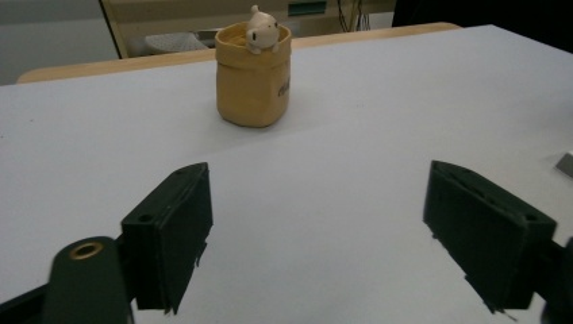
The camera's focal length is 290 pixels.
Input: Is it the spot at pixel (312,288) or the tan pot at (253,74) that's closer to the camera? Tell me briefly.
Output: The nearer one is the spot at pixel (312,288).
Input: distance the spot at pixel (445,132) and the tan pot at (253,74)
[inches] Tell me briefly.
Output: 7.9 inches
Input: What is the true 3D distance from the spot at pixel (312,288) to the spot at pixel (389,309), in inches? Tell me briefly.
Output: Straight line: 1.8 inches.
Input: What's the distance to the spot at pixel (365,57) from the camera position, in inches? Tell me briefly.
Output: Roughly 17.2 inches from the viewpoint.
